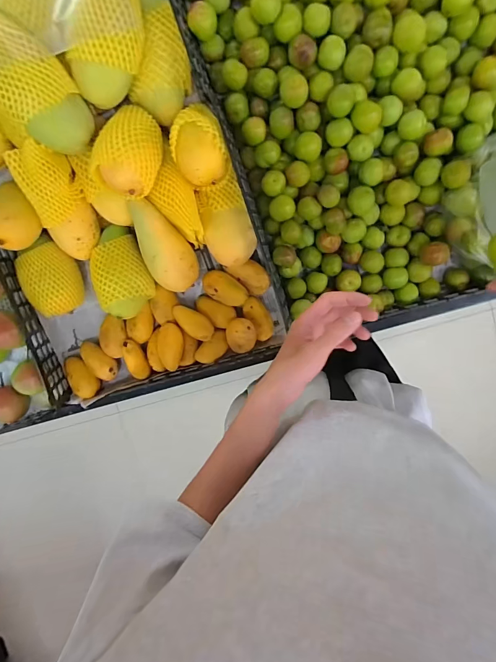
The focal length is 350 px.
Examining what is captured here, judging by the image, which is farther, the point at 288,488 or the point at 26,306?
the point at 26,306

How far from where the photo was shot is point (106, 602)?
30.0 cm

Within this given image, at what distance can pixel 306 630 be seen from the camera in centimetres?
20.3

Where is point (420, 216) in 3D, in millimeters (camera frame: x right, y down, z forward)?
(274, -181, 558)

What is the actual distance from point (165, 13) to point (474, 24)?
1.403 ft

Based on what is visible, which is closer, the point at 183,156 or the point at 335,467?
the point at 335,467

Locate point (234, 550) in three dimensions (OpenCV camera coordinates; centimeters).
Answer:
(-1.1, 18.7, 29.2)

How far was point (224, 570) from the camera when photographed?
0.27 m

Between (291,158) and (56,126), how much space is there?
13.16 inches

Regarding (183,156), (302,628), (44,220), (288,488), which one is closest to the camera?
(302,628)

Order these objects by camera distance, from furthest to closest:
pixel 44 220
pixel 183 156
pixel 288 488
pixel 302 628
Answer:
pixel 44 220, pixel 183 156, pixel 288 488, pixel 302 628

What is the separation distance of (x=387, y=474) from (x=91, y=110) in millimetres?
594

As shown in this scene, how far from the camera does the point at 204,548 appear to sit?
31.5cm

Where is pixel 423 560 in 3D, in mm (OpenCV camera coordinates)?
(125, 163, 247)

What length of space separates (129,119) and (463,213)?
1.597 ft

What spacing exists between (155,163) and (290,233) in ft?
0.73

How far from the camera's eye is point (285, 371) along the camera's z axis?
37.5 centimetres

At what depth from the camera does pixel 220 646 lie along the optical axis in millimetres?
207

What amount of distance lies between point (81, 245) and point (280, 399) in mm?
411

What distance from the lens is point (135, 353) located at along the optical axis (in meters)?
0.60

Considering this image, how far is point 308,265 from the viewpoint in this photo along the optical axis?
59.1 cm

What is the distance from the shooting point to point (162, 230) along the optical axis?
519 millimetres

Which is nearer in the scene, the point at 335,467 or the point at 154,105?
the point at 335,467
